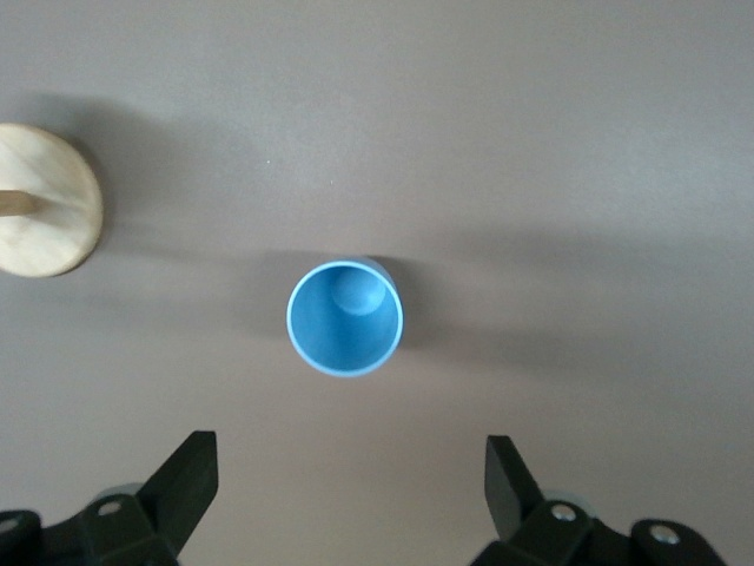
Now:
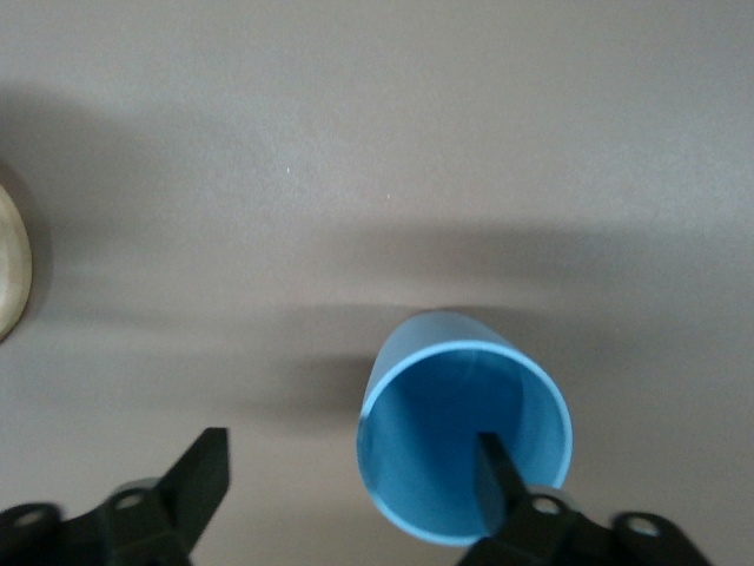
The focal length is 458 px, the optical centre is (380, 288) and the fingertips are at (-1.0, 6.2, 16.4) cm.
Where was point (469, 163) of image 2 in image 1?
[386, 161]
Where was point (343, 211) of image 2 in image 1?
[302, 190]
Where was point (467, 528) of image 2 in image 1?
[350, 366]
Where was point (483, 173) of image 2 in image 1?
[395, 169]
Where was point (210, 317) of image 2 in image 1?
[214, 254]
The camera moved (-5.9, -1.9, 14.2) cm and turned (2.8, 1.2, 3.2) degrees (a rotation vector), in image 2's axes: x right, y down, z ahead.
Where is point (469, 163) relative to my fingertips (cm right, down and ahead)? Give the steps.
Match in image 1: (386, 161)
Lens distortion: small
Corrected for the turn = (386, 161) rotated by (-2.8, -1.2, -3.2) degrees = (370, 185)
Disparity in x = 370 − 469 = -99 px
Pixels from centre = 370 − 380 = -10 px
Depth = (focal length × move right − pixels from centre × move ahead) / disparity = (458 × (-5.9) − (-10) × 14.2) / (-99) = (-2702.2 − (-142)) / (-99) = -2560.2 / (-99) = 25.9 cm
Right of the camera = (x − centre x) × depth / focal length = (469 − 380) × 25.9 / 458 = 5.0 cm
Down from the camera = (y − centre y) × depth / focal length = (163 − 288) × 25.9 / 458 = -7.1 cm
From the fingertips = (right, down, depth) − fingertips = (5.0, -7.1, 25.9) − (-1.0, 6.2, 16.4) = (6.0, -13.3, 9.5) cm
If I closed now, would that point be between the fingertips? no
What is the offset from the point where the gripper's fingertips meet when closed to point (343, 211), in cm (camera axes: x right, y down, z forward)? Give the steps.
Match in image 1: (302, 190)
Lens distortion: small
Corrected for the turn = (302, 190) rotated by (-2.8, -1.2, -3.2) degrees = (288, 218)
Disparity in x = 288 − 343 = -55 px
Pixels from centre = 288 − 380 = -92 px
Depth = (focal length × move right − pixels from centre × move ahead) / disparity = (458 × (-5.9) − (-92) × 14.2) / (-55) = (-2702.2 − (-1306.4)) / (-55) = -1395.8 / (-55) = 25.4 cm
Right of the camera = (x − centre x) × depth / focal length = (343 − 380) × 25.4 / 458 = -2.1 cm
Down from the camera = (y − centre y) × depth / focal length = (211 − 288) × 25.4 / 458 = -4.3 cm
From the fingertips = (right, down, depth) − fingertips = (-2.1, -4.3, 25.4) − (-1.0, 6.2, 16.4) = (-1.1, -10.5, 9.0) cm
If I closed now, would that point be between the fingertips? no
